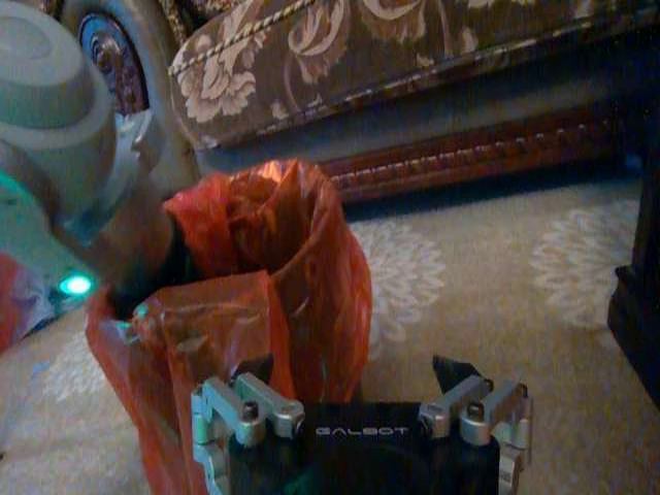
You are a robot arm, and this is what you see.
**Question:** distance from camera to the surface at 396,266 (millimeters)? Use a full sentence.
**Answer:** The camera sees the surface at 396,266 at a depth of 750 millimeters.

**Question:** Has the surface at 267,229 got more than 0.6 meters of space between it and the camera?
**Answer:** No

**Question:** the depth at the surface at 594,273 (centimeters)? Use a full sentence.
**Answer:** The z-distance from the camera to the surface at 594,273 is 57.4 centimeters.

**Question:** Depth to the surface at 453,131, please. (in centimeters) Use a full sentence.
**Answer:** Looking through the camera, the surface at 453,131 is about 76.9 centimeters away.

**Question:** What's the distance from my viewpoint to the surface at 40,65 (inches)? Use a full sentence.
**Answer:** From the lens, the surface at 40,65 is about 7.3 inches away.

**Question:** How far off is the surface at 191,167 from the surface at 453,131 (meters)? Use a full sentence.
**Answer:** The surface at 453,131 and the surface at 191,167 sit about 0.686 meters from each other.

